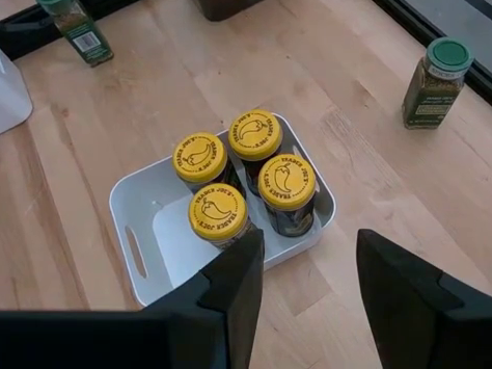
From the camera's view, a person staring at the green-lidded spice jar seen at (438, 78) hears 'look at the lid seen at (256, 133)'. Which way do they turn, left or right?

left

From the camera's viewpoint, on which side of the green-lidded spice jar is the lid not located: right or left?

right

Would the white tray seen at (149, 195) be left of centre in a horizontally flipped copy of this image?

no

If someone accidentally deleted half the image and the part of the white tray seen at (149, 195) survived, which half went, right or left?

right

